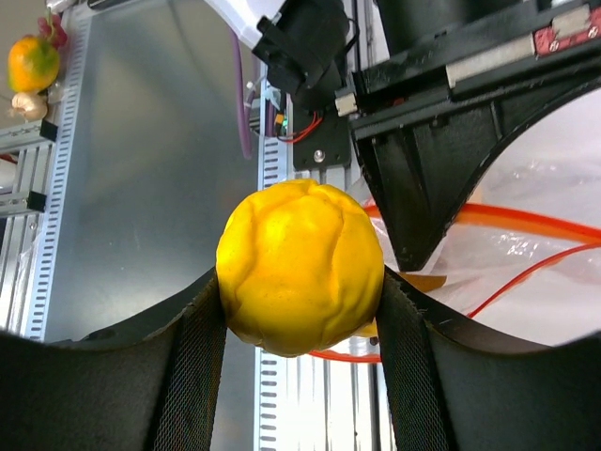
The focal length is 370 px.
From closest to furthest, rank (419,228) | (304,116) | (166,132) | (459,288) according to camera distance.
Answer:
(419,228), (459,288), (304,116), (166,132)

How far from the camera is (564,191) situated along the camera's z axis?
345mm

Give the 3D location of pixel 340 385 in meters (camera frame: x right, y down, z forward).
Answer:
(0.036, 0.159, 0.368)

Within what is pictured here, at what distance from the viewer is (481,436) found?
0.211 feet

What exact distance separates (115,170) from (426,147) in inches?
17.44

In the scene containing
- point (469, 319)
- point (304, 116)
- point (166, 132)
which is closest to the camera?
point (469, 319)

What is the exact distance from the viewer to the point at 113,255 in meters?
0.463

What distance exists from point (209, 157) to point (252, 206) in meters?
0.352

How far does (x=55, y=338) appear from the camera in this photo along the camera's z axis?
0.465 metres

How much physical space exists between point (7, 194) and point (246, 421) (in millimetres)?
448

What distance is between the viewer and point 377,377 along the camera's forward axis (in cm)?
35.8

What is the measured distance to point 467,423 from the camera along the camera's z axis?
66 millimetres

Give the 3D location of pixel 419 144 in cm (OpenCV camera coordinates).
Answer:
(5.3, -3.9, 17.0)

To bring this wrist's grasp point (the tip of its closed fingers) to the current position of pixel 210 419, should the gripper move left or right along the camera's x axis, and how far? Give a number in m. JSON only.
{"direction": "left", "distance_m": 0.028}

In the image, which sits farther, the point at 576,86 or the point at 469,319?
the point at 576,86

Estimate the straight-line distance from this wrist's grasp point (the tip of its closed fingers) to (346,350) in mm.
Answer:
248

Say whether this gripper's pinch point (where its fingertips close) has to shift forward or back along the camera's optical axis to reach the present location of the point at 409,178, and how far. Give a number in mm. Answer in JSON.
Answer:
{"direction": "forward", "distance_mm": 30}

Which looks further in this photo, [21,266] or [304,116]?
[21,266]

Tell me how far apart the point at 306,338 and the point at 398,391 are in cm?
3.2

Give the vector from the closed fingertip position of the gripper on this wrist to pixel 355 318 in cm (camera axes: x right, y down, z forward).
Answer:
(1.8, 1.3, -2.8)

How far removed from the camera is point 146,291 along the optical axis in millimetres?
440

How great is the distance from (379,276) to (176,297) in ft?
0.218

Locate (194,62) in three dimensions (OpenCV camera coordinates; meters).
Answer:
(-0.146, -0.219, 0.484)

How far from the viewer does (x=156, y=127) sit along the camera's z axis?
481 mm

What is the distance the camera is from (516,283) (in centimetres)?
33.6

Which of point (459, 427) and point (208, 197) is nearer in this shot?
point (459, 427)

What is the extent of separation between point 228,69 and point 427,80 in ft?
1.252
